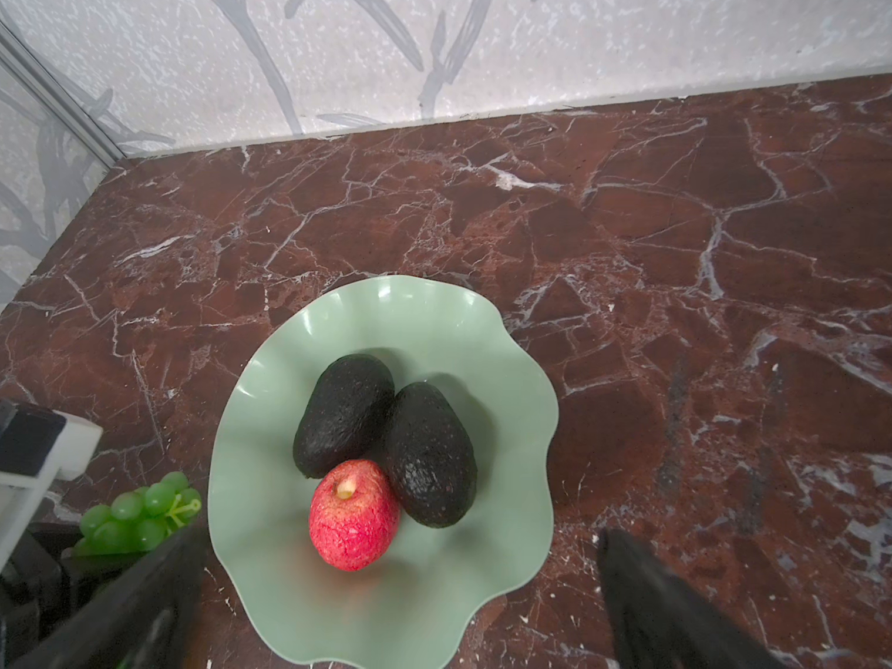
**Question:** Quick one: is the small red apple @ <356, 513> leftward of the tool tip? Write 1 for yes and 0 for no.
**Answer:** 1

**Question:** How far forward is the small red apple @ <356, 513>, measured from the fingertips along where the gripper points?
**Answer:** 10.0 cm.

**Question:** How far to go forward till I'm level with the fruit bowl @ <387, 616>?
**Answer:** 6.5 cm.

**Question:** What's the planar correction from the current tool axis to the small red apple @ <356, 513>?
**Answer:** Left: 2.0 cm, down: 11.5 cm.

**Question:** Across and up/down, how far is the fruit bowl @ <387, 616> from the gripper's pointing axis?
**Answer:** Left: 0.2 cm, down: 14.8 cm.

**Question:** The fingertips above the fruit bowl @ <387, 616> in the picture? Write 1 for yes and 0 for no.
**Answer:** 1.

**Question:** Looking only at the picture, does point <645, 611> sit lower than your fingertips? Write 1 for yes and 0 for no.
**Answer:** 1.

